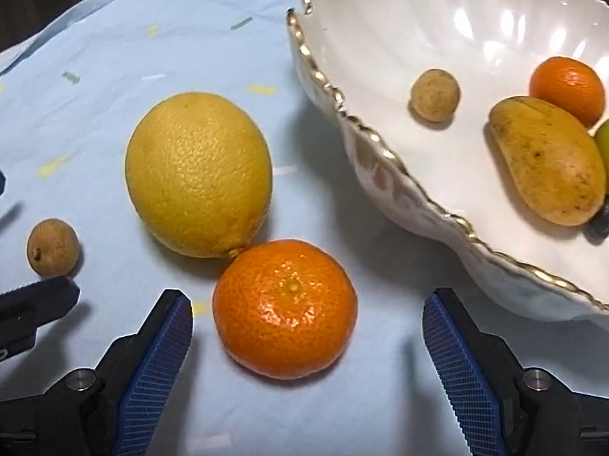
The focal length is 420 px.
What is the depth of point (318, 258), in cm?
12.9
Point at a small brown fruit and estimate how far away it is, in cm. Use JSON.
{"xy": [53, 250], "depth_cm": 13.5}
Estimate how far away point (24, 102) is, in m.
0.201
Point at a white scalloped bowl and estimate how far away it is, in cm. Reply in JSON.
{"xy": [392, 13], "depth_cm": 24.2}
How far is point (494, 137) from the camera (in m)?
0.204
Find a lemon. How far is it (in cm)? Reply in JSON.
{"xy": [198, 170], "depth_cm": 12.9}
